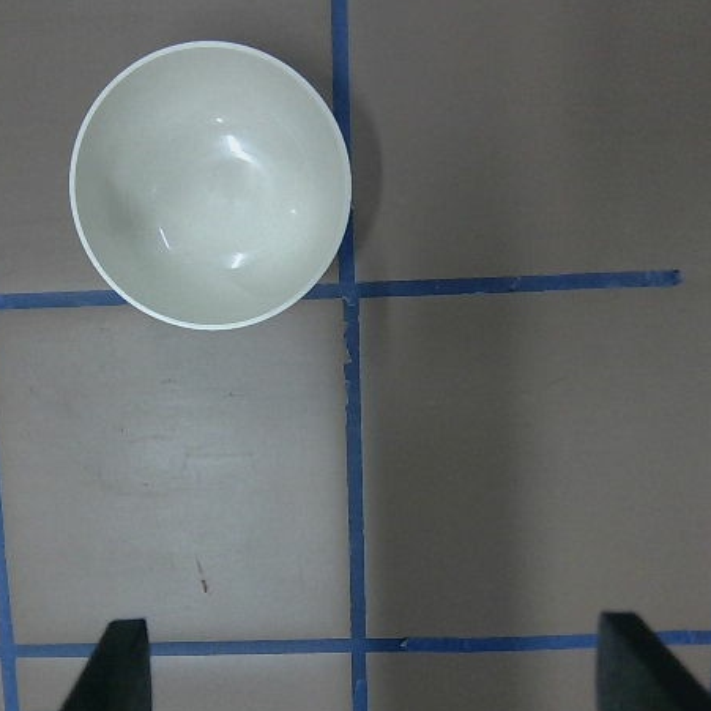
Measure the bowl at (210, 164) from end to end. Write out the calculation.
Physical span ≈ 15.7 cm
Edges: (210, 41), (210, 328)
Apparent span = 328 - 41 = 287 px
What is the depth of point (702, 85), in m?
0.43
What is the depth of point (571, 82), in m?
0.44
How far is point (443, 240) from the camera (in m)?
0.46
